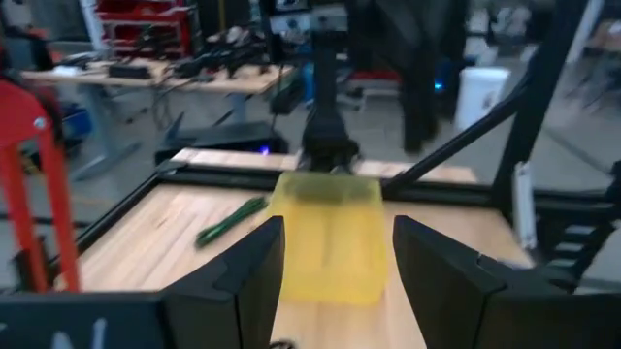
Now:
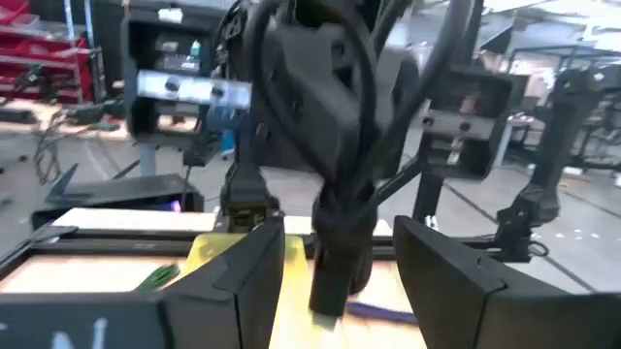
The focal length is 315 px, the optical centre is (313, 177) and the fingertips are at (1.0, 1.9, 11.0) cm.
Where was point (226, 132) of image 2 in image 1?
[309, 74]
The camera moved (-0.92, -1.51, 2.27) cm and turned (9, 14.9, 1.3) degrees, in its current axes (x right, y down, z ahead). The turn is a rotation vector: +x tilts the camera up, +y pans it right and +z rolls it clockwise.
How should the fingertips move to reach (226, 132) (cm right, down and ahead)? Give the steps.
In image 1: (309, 74)
Lens distortion: small
With the camera's turn undone = (309, 74) rotated by (-9, -14.9, -1.3) degrees = (225, 125)
Parallax in y = 125 − 132 = -7 px, too small to triangulate
Estimated depth ≈ 15.4 cm
Right of the camera = (x − centre x) × depth / focal length = (226 − 313) × 15.4 / 315 = -4.3 cm
Down from the camera = (y − centre y) × depth / focal length = (132 − 177) × 15.4 / 315 = -2.2 cm
From the fingertips = (right, down, depth) − fingertips = (-4.3, -2.2, 15.4) − (1.0, 1.9, 11.0) = (-5.3, -4.1, 4.4) cm
Between the fingers? no
